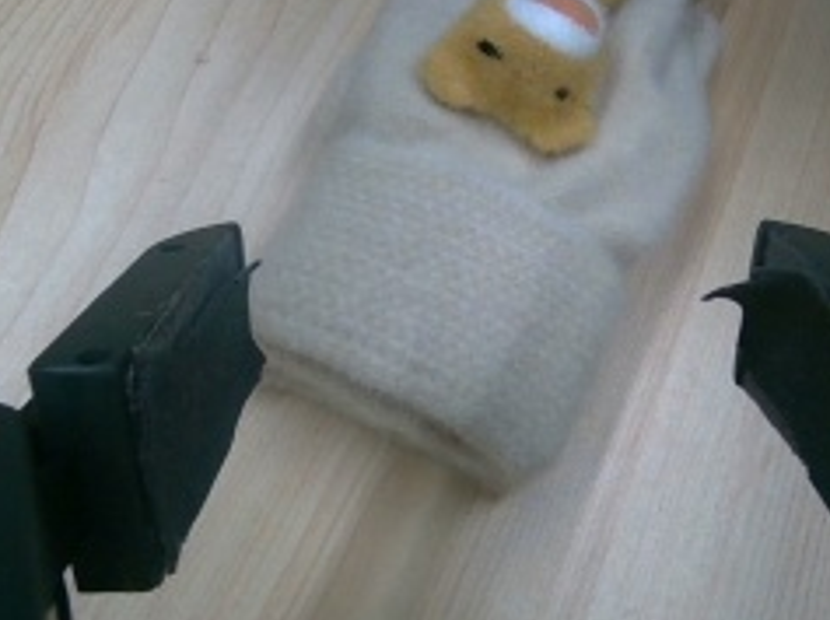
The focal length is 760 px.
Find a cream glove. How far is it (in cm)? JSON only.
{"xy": [457, 243], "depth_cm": 15.0}
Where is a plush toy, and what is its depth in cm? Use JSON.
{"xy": [513, 68], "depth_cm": 16.0}
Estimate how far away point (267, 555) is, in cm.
15.9
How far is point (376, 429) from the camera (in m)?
0.170
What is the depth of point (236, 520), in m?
0.161
